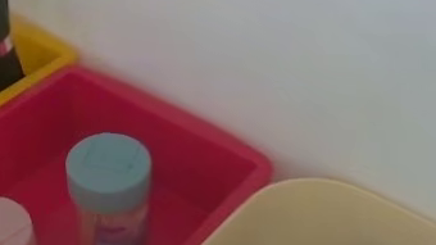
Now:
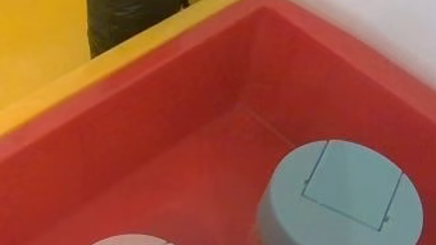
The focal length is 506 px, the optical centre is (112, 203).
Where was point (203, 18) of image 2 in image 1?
[34, 82]
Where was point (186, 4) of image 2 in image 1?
[23, 77]
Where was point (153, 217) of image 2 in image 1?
hidden
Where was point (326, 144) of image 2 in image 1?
[97, 136]
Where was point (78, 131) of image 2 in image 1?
out of view
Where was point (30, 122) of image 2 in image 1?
out of view
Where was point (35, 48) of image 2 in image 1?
out of view
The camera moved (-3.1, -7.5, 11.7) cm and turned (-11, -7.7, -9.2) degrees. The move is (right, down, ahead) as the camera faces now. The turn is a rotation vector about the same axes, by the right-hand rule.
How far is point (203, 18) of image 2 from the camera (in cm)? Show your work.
Match in image 1: (34, 82)
Lens distortion: small
Without the rotation = (34, 82) rotated by (11, 7.7, 9.2) degrees = (129, -31)
Parallax in x = 129 - 203 = -74 px
Pixels from centre = 129 - 112 = 17 px
Depth = (focal length · move right - pixels from centre · move ahead) / parallax = (506 · (-3.1) - 17 · 11.7) / (-74) = (-1568.6 - 198.9) / (-74) = -1767.5 / (-74) = 23.9 cm
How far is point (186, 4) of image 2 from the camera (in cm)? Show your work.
Match in image 1: (23, 77)
Lens distortion: small
Without the rotation = (23, 77) rotated by (11, 7.7, 9.2) degrees = (118, -38)
Parallax in x = 118 - 186 = -68 px
Pixels from centre = 118 - 112 = 6 px
Depth = (focal length · move right - pixels from centre · move ahead) / parallax = (506 · (-3.1) - 6 · 11.7) / (-68) = (-1568.6 - 70.2) / (-68) = -1638.8 / (-68) = 24.1 cm
